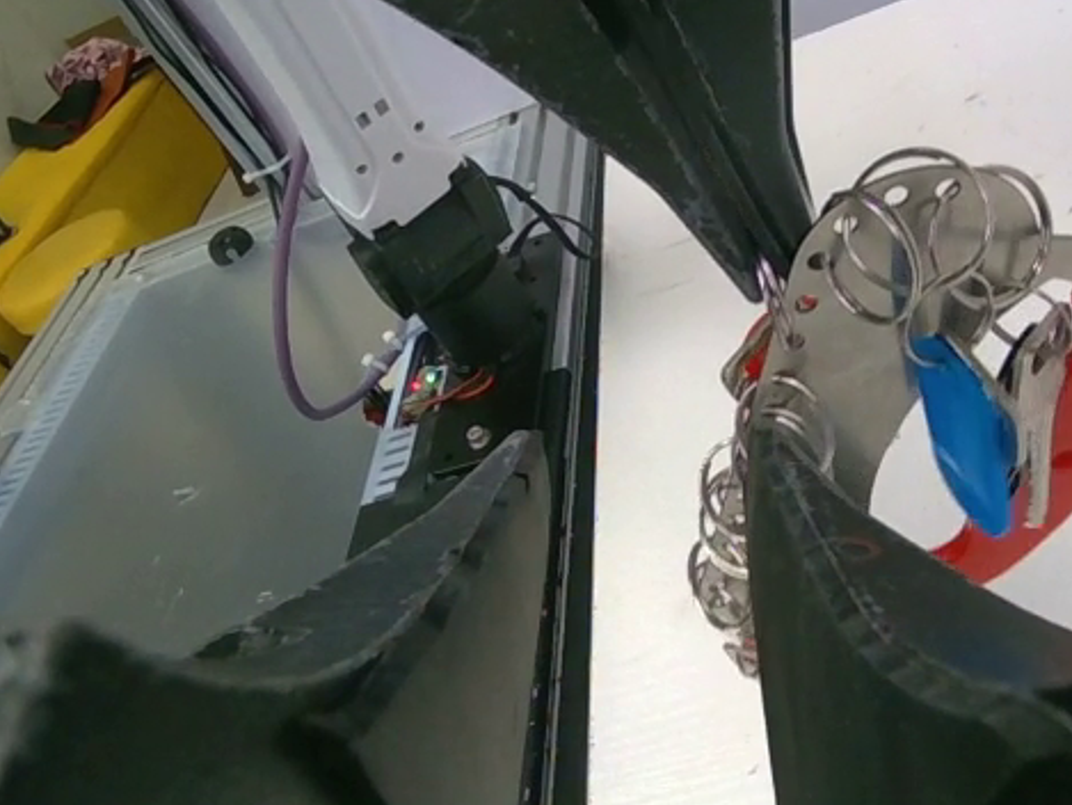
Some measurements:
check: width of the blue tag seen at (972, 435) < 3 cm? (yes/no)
Yes.
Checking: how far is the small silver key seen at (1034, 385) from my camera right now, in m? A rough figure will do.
0.18 m.
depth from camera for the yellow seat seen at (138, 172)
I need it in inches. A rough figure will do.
109 in.
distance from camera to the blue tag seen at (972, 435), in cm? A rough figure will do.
18 cm.
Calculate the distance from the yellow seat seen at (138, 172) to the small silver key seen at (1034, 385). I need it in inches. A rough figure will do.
119 in.
